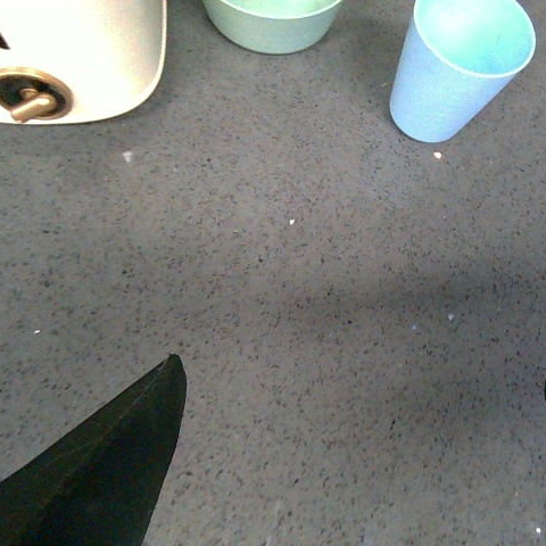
[request] Could you tell me how far to the left or right the cup at pixel x=466, y=46 is from the fingers, in centimeters?
[reply] Right 9.1 cm.
[request] How far does the hand have to reach forward to get level with the cup at pixel x=466, y=46, in centimeters?
[reply] 26.9 cm.
